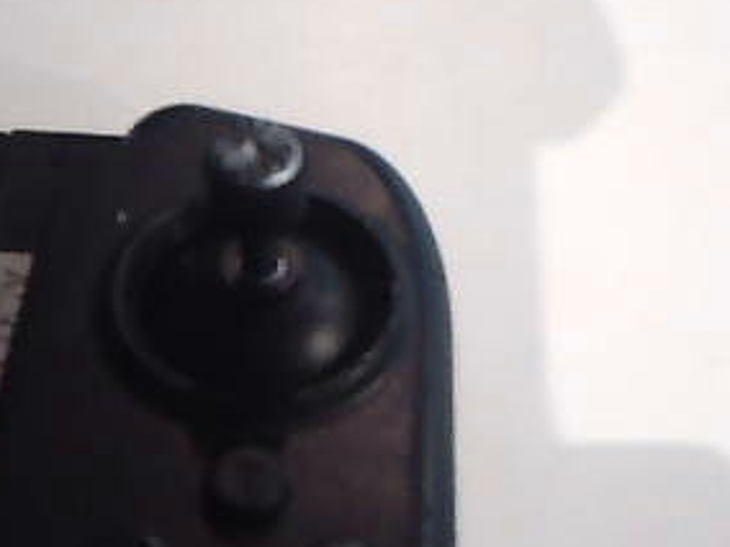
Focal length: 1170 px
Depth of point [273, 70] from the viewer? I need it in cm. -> 19.3 centimetres.
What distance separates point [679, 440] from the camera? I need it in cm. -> 16.3 centimetres.
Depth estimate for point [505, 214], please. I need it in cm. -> 18.1 centimetres.
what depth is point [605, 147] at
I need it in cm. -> 19.0 centimetres.
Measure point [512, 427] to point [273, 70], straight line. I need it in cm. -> 7.2 centimetres.
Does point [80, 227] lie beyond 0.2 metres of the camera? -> No.
